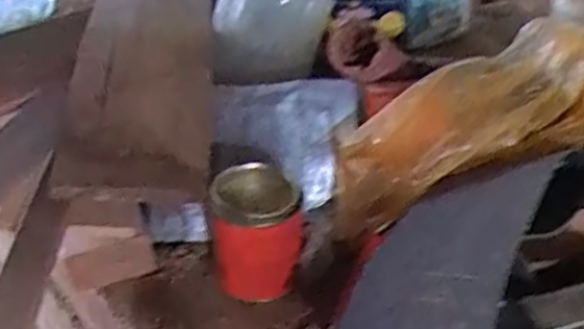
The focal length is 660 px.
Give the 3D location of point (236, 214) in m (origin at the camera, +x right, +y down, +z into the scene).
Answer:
(-0.042, 0.038, 0.500)

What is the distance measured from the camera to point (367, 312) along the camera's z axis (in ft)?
1.41

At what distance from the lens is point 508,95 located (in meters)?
0.55

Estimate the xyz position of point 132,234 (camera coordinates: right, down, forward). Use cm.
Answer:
(-12.6, 5.6, 52.9)

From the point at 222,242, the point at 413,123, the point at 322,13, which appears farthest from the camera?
the point at 322,13

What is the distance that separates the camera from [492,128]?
20.87 inches

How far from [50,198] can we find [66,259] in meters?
0.06

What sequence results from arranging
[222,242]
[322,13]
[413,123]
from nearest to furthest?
[222,242] → [413,123] → [322,13]

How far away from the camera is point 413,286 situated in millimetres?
423

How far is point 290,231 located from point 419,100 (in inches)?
6.00

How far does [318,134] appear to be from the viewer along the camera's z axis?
57.1 cm

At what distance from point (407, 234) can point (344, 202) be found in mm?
92

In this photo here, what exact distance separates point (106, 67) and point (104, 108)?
0.10 meters

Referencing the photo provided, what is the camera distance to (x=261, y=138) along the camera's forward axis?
1.954ft

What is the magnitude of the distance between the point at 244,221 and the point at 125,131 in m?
0.13

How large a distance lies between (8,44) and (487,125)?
41.7 centimetres

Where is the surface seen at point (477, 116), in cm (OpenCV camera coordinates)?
(15.2, -4.0, 53.5)

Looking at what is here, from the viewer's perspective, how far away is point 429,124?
21.02 inches

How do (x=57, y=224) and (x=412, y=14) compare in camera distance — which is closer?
(x=57, y=224)

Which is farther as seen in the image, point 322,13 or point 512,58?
point 322,13

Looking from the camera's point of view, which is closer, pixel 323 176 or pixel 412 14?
pixel 323 176

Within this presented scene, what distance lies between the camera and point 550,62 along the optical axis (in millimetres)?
540

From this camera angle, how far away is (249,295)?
517mm
